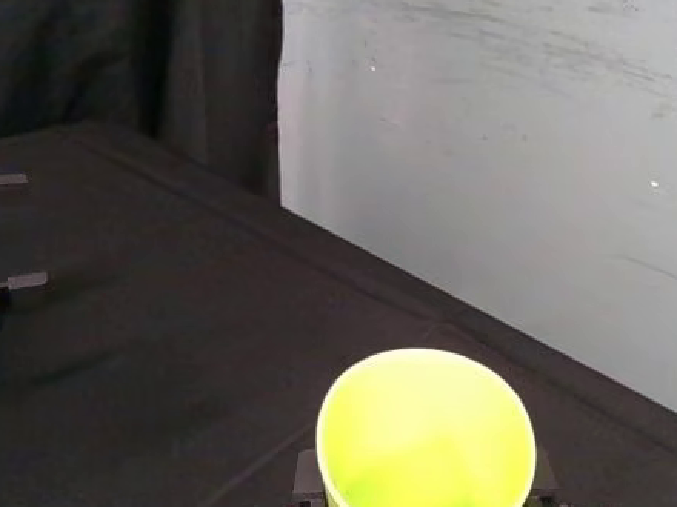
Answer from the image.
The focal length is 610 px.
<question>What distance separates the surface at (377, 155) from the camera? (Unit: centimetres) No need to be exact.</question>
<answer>87 cm or so.</answer>
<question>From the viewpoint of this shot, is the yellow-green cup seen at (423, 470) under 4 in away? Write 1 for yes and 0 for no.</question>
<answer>0</answer>
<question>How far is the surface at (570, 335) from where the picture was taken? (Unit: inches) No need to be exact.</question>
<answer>It's 28 in away.</answer>
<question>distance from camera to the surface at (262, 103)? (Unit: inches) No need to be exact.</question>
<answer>Somewhere near 32 in.</answer>
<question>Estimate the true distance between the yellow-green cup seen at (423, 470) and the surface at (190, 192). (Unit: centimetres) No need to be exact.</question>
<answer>51 cm</answer>
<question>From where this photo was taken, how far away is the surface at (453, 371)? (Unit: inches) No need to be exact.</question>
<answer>7 in.</answer>
